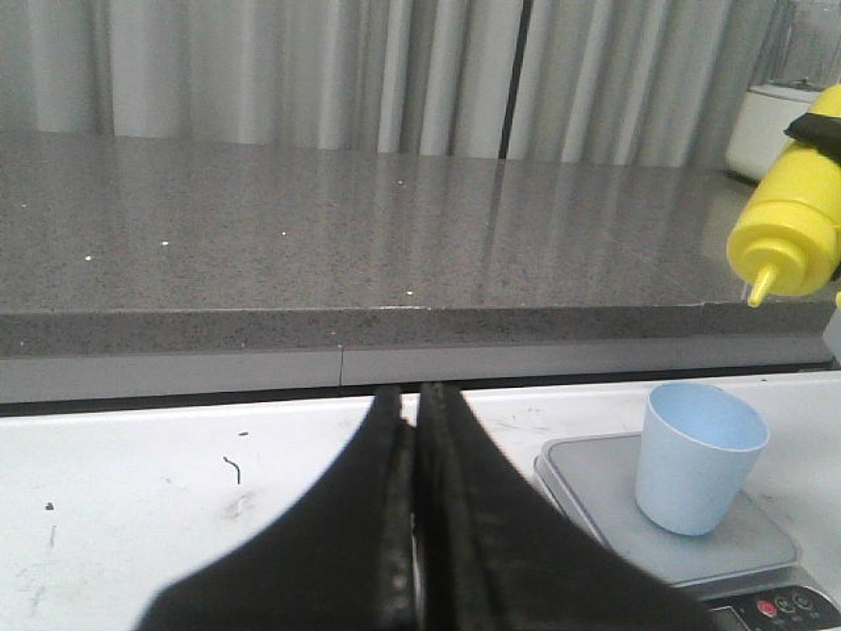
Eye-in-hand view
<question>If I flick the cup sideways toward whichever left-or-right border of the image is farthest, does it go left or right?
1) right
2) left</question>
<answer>2</answer>
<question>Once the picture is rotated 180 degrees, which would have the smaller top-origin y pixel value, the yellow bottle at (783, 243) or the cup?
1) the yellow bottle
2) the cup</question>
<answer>2</answer>
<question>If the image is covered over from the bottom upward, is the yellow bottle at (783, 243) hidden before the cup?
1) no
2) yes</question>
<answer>1</answer>
